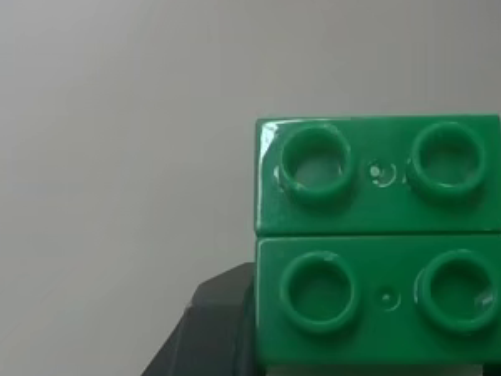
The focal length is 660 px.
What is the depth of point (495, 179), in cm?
8.7
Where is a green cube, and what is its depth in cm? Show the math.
Pixel: (373, 176)
Endpoints: (379, 117), (382, 232)
Apparent size = √((382 − 379)² + (232 − 117)²) = 115 px
Real size ≈ 1.6 cm
Distance = focal length × real size / apparent size = 660 × 1.6 / 115 = 9.2 cm
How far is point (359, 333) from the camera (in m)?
0.081
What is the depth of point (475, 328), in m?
0.078
